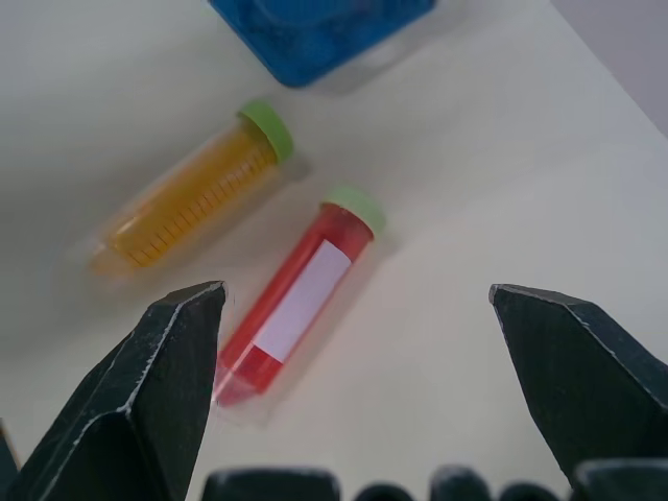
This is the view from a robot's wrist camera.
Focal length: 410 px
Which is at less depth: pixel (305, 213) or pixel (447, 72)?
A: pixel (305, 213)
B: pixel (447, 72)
A
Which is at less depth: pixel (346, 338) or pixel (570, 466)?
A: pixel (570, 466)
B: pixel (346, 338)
A
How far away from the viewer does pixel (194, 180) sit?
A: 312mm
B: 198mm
B
